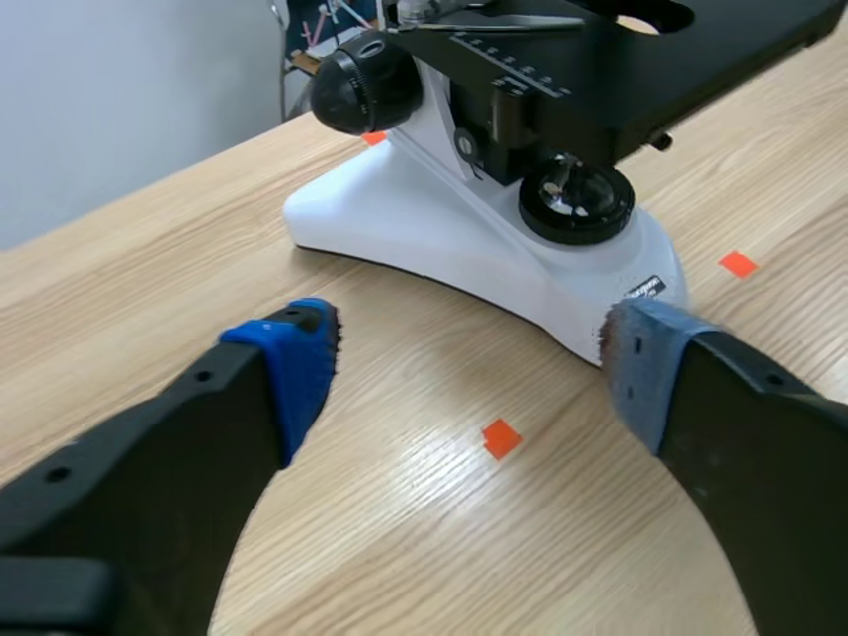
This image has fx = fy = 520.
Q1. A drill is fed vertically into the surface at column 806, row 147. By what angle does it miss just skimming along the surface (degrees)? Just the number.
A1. 90

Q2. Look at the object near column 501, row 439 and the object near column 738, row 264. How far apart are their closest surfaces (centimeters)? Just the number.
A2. 19.4

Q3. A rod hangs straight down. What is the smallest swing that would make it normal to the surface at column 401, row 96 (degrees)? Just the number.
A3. 87

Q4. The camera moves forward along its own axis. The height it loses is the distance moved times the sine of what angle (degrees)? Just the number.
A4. 53

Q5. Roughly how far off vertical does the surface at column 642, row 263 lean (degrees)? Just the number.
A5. 63

